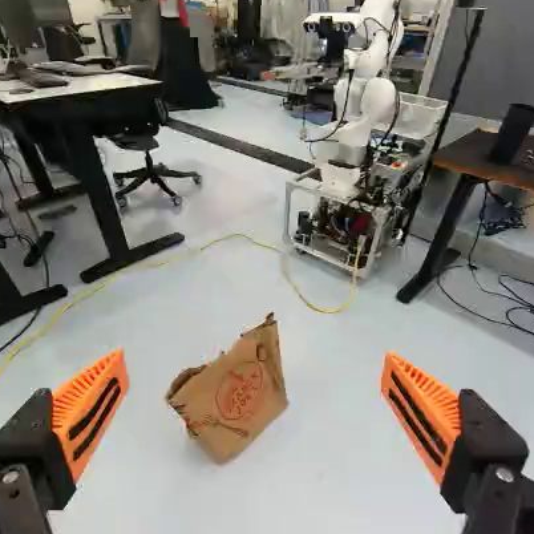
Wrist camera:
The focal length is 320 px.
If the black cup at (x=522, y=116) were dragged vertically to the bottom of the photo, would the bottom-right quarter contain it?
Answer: Yes.
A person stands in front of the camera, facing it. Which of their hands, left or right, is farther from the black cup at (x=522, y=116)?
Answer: Right.
